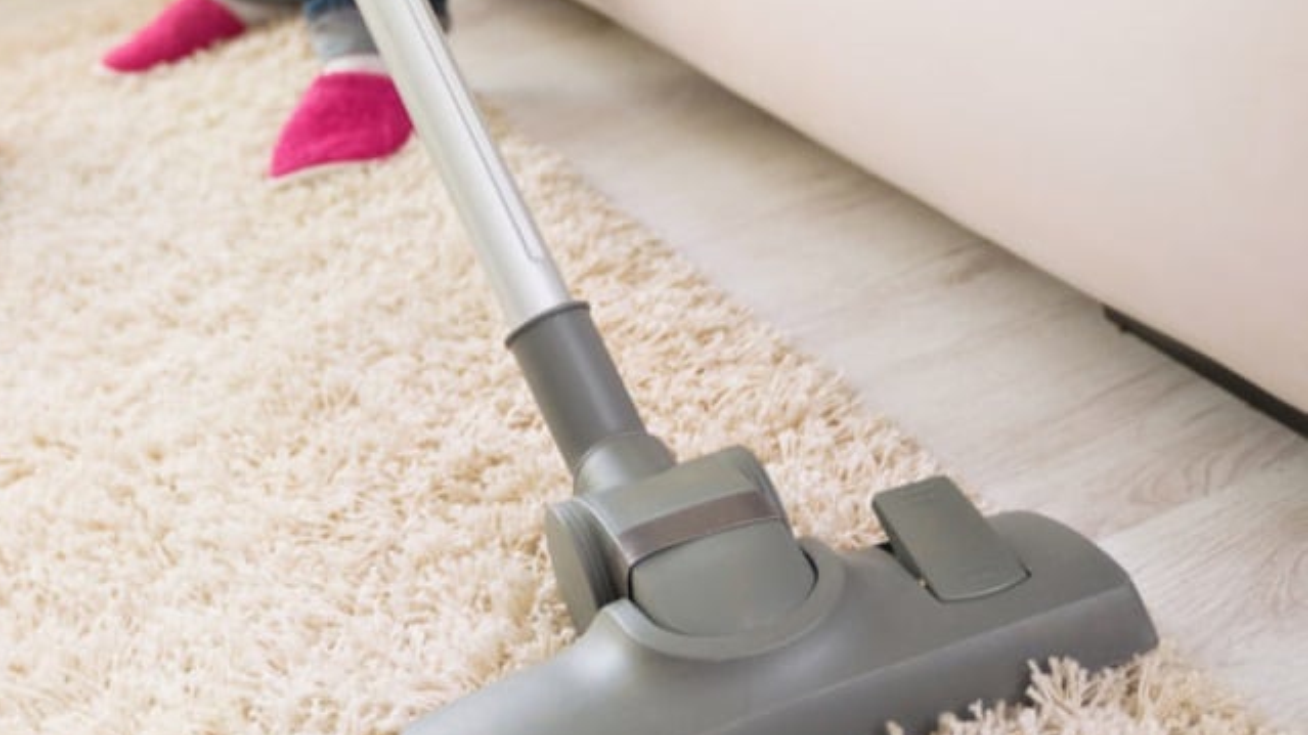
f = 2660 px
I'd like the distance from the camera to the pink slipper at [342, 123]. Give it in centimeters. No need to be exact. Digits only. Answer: 181
